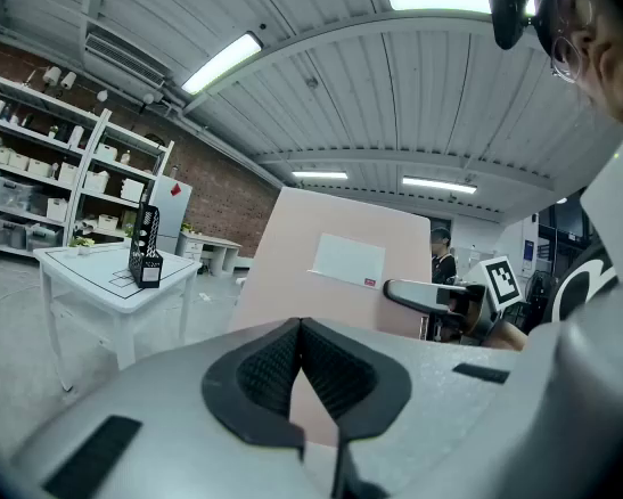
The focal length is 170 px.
1. What is the direct line distance between the folder at column 322, row 275 and the file holder at column 146, row 248, in meters?
0.93 m.
2. Straight-line distance, pixel column 403, row 190 to pixel column 198, row 244, in meters?
4.67 m.
3. how far away is pixel column 252, row 137 from pixel column 318, row 157
(Unit: meters)
1.47 m.
4. Check whether the distance from the camera to pixel column 179, row 302 exceeds 0.9 m.
Yep.
5. what's the real distance pixel column 179, row 302 to pixel column 352, row 284
(Unit: meters)
2.47 m.
6. From where this photo was taken, how far away is the folder at column 322, row 275, in meters?
0.22 m.
7. Let me know the depth of pixel column 403, row 190. (Unit: meters)
3.88 m.
